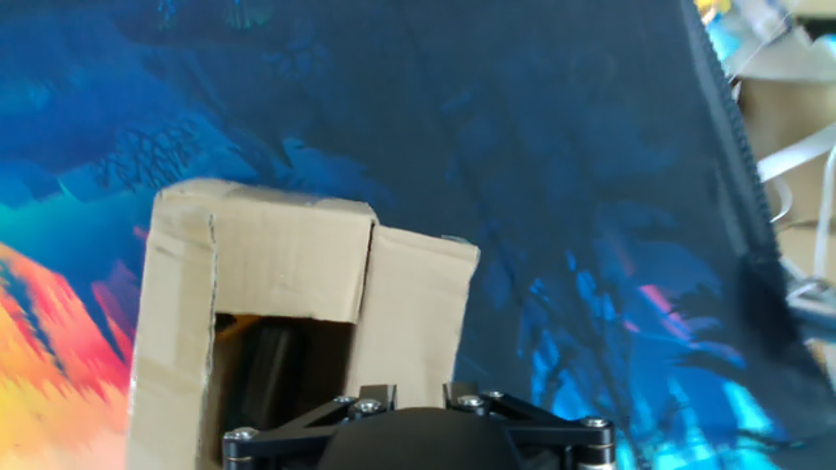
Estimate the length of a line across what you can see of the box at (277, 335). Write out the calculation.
Real span ≈ 15.7 cm
Edges: (138, 320), (453, 356)
Span in the image = √((453 − 138)² + (356 − 320)²) = 317 px
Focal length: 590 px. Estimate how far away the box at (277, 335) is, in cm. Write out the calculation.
Depth = focal length × real span ÷ span in the image = 590 × 15.7 ÷ 317 = 29.2 cm
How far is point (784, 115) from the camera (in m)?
1.03
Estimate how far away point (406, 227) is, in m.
0.45
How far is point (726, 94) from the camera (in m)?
0.47
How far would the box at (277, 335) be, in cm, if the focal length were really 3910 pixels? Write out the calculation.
Depth = focal length × real span ÷ span in the image = 3910 × 15.7 ÷ 317 = 193.6 cm
